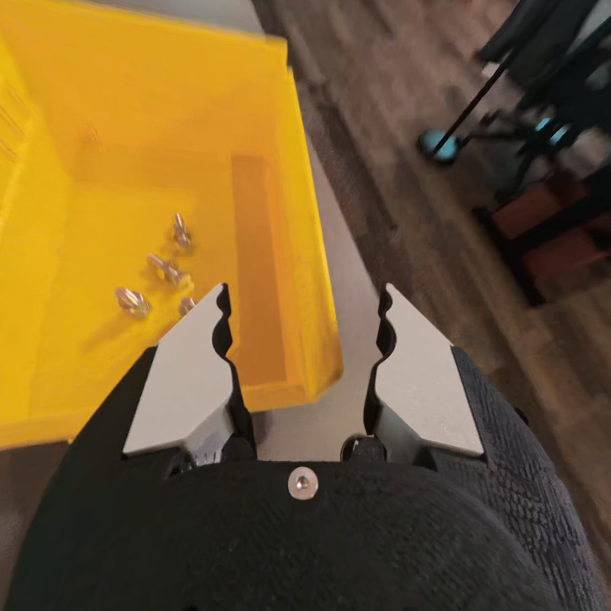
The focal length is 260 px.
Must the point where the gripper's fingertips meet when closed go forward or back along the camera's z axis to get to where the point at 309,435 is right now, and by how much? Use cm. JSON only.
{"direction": "forward", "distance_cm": 6.1}

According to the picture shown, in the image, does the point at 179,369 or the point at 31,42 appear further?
the point at 31,42

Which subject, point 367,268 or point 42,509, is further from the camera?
point 367,268

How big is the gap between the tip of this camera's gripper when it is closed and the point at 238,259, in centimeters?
12.2

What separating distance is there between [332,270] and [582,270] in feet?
5.946

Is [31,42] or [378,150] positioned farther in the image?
[378,150]

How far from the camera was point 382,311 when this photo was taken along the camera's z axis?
125 millimetres

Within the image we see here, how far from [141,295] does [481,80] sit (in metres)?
2.680

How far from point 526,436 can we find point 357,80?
2.012 meters

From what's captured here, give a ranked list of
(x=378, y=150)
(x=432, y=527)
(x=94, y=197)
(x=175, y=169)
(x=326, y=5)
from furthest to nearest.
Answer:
(x=326, y=5)
(x=378, y=150)
(x=175, y=169)
(x=94, y=197)
(x=432, y=527)

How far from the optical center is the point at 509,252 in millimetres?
1245

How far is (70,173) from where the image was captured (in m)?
0.241

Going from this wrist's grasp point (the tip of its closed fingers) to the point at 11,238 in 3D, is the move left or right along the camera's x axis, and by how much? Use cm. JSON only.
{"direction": "left", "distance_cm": 20.4}

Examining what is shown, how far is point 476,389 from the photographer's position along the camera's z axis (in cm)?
7.4

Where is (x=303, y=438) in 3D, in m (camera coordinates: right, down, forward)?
(-0.002, 0.111, 0.212)

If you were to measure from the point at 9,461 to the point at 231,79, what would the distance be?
0.341m

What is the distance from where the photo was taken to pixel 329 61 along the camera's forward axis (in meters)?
1.529

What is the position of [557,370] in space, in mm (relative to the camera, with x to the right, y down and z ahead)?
(1087, 282, 1105)

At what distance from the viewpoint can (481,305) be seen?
113.7 cm

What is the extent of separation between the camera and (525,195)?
1.169 metres

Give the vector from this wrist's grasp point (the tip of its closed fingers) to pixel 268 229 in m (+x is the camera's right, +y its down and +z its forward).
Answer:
(-0.039, -0.067, 0.117)

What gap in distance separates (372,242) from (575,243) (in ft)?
2.647

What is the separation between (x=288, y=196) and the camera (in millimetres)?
214

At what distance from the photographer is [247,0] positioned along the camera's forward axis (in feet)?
1.360

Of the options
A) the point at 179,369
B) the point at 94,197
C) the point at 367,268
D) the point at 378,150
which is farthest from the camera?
the point at 378,150

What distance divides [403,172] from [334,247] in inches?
51.62

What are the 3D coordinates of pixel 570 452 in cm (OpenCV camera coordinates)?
(101.7, 56.6, 98.4)
